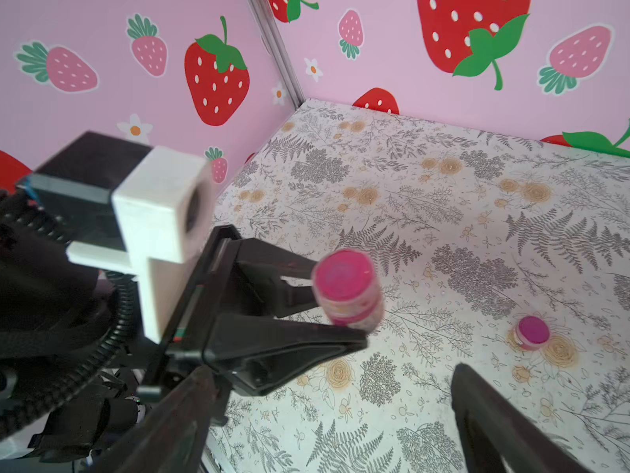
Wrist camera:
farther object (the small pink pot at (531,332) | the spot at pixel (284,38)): spot at pixel (284,38)
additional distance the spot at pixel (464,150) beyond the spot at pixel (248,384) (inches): 14.8
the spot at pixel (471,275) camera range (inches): 15.8
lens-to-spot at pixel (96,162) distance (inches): 3.5
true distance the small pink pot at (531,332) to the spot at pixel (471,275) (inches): 4.2
